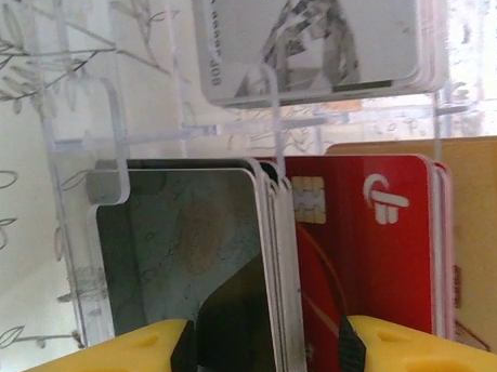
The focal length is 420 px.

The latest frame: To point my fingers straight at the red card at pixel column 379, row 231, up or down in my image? up
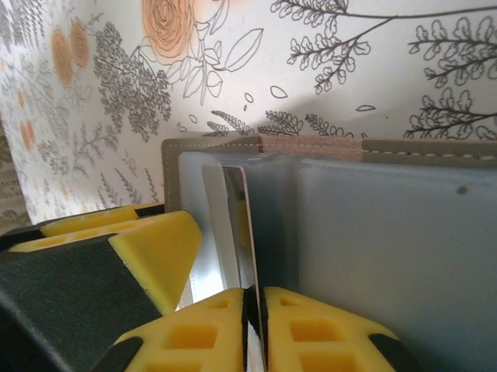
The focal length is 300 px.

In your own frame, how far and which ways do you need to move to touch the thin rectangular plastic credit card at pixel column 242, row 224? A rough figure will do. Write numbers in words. left zero centimetres, up one centimetre, forward three centimetres
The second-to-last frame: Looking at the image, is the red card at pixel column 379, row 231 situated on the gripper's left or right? right
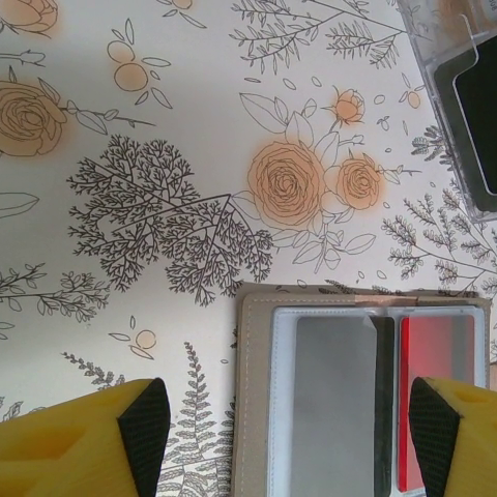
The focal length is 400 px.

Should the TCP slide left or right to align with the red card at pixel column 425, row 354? right
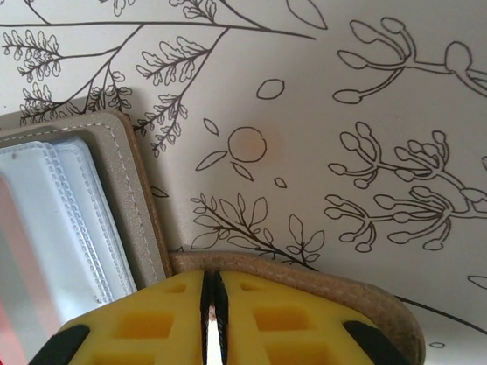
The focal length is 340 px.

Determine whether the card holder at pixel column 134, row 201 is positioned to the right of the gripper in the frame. no
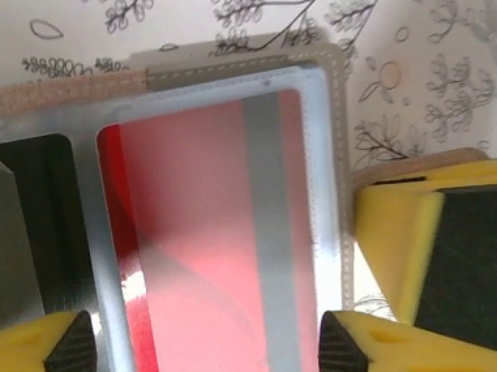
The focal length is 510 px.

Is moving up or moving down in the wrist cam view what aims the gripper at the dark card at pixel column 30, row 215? up
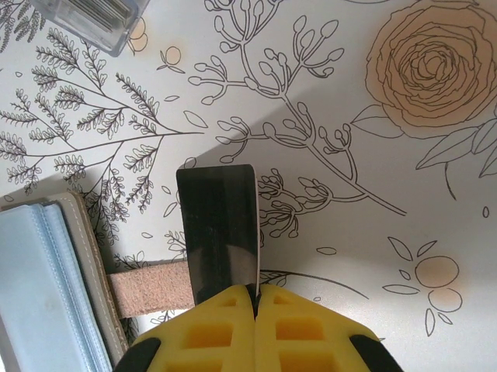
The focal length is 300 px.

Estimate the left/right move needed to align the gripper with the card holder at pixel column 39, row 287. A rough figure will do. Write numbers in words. left ten centimetres
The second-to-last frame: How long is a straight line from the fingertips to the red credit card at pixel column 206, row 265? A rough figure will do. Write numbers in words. three centimetres
